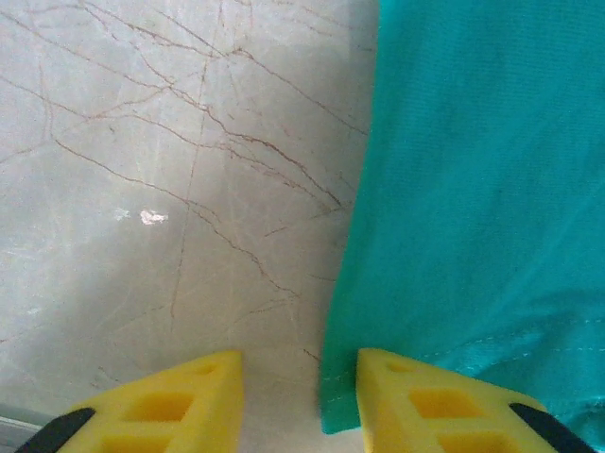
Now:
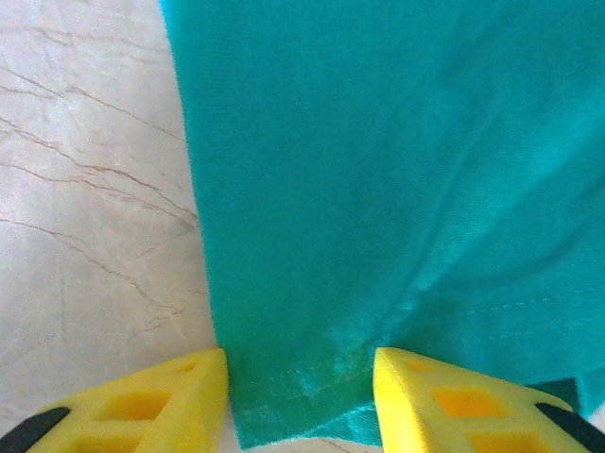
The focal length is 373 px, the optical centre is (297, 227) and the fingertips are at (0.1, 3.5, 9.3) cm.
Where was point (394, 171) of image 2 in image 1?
[541, 174]
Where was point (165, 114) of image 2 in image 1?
[330, 90]
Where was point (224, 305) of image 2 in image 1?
[346, 294]
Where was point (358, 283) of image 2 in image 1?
[477, 281]
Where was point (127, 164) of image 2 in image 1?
[277, 137]
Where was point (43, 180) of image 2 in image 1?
[185, 143]
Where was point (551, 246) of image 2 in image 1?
out of view
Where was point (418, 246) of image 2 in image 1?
[545, 252]
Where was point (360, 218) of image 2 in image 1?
[496, 217]
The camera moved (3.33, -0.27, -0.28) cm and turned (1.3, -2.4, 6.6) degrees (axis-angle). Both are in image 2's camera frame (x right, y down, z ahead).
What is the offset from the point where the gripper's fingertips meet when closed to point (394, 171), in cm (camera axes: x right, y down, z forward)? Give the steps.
Same point in image 1: (541, 174)
Lens distortion: small
Corrected for the turn = (541, 174) rotated by (-1.3, 2.4, -6.6) degrees = (555, 152)
Shift in x = 555 - 394 = 161 px
Pixels from centre = 555 - 297 = 258 px
Depth = (focal length * move right - pixels from centre * move ahead) / shift = (373 * 3.33 - 258 * (-0.28)) / 161 = (1242.09 - (-72.24)) / 161 = 1314.33 / 161 = 8.2 cm
Right of the camera = (x - centre x) * depth / focal length = (394 - 297) * 8.2 / 373 = 2.1 cm
Down from the camera = (y - centre y) * depth / focal length = (171 - 227) * 8.2 / 373 = -1.2 cm
Offset = (right, down, depth) - fingertips = (2.1, -1.2, 8.2) - (0.1, 3.5, 9.3) = (2.0, -4.7, -1.1) cm
Is that point where the fingertips would close? no
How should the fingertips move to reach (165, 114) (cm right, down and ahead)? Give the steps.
Same point in image 1: (330, 90)
Lens distortion: small
Corrected for the turn = (330, 90) rotated by (-1.3, 2.4, -6.6) degrees = (330, 95)
Shift in x = 330 - 165 = 165 px
Pixels from centre = 330 - 297 = 33 px
Depth = (focal length * move right - pixels from centre * move ahead) / shift = (373 * 3.33 - 33 * (-0.28)) / 165 = (1242.09 - (-9.24)) / 165 = 1251.33 / 165 = 7.6 cm
Right of the camera = (x - centre x) * depth / focal length = (165 - 297) * 7.6 / 373 = -2.7 cm
Down from the camera = (y - centre y) * depth / focal length = (114 - 227) * 7.6 / 373 = -2.3 cm
Offset = (right, down, depth) - fingertips = (-2.7, -2.3, 7.6) - (0.1, 3.5, 9.3) = (-2.8, -5.8, -1.7) cm
Is that point where the fingertips would close? no
